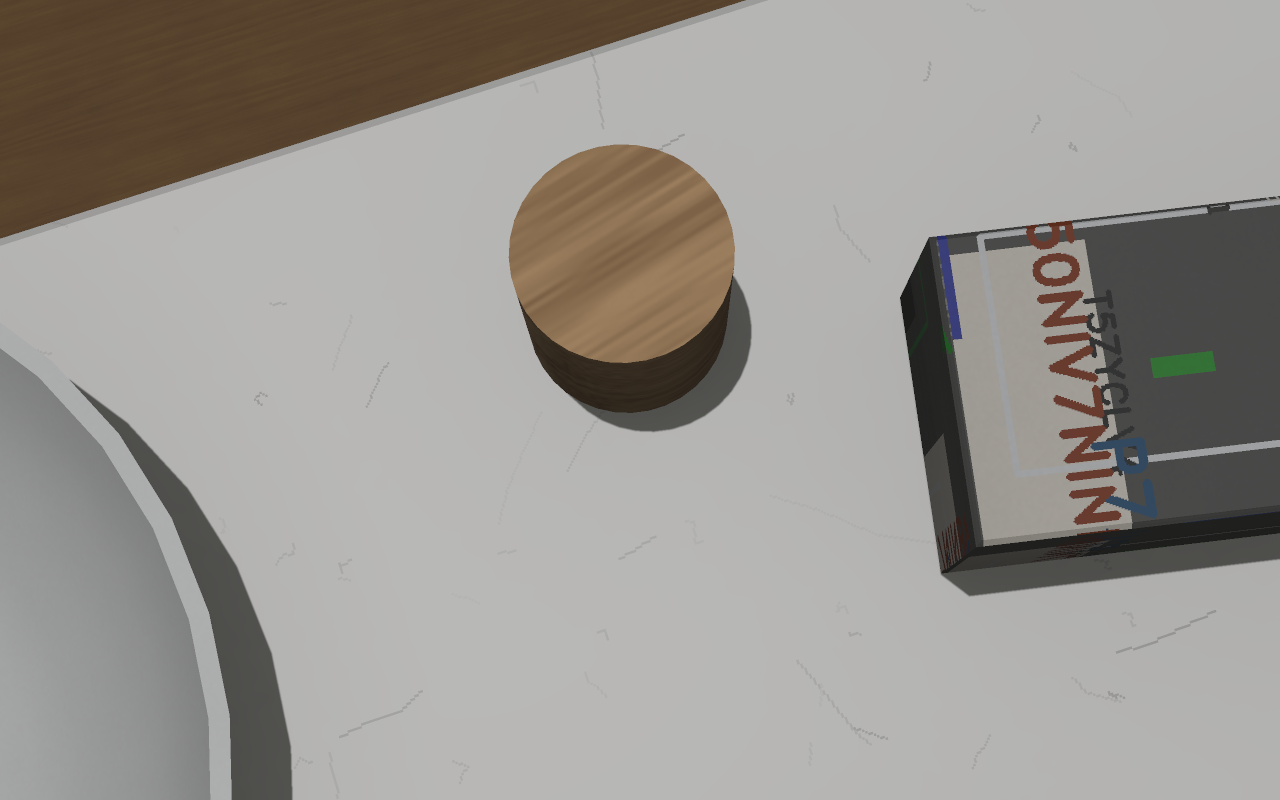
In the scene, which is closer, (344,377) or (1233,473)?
(1233,473)

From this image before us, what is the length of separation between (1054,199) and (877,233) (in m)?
0.03

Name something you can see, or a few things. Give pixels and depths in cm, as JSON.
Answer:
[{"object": "cylinder", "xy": [623, 276], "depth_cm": 27.6}]

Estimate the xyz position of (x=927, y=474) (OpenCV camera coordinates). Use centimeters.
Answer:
(4.6, 1.2, 30.6)

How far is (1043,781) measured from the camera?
0.980 ft

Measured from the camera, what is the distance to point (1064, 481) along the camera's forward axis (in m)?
0.27

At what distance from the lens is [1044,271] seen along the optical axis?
276 mm

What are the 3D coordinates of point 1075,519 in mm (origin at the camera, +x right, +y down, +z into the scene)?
(61, 17, 269)

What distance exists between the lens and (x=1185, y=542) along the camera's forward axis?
0.30 m

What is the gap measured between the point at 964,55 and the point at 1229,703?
115 millimetres

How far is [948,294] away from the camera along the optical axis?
0.904ft

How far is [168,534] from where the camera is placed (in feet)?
0.90

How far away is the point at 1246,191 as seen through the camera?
317 mm

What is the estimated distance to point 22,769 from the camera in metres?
0.30

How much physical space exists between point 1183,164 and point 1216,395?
60 millimetres

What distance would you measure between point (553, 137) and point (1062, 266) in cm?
9.1

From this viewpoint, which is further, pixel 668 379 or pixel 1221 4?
pixel 1221 4

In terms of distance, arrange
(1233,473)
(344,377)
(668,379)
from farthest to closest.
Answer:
(344,377), (668,379), (1233,473)
